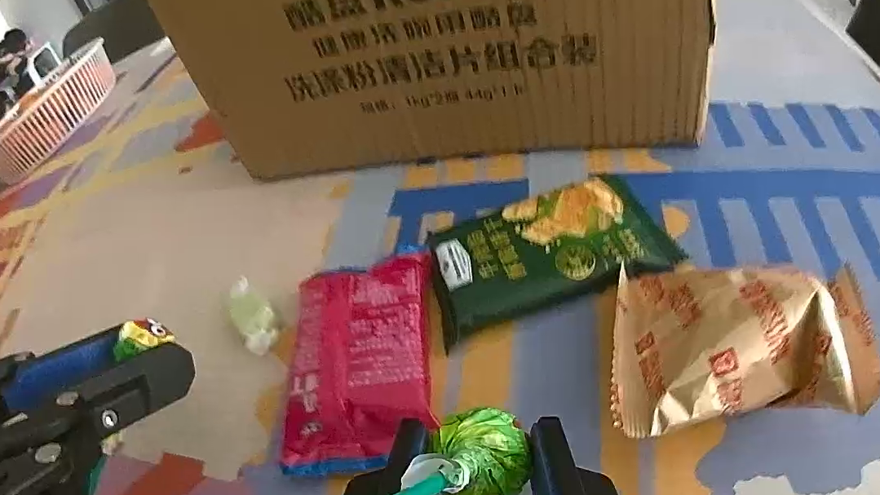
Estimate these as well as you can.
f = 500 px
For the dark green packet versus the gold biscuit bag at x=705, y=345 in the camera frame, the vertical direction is up.
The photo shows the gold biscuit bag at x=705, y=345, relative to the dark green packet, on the right.
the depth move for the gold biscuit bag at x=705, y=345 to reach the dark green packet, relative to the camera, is farther
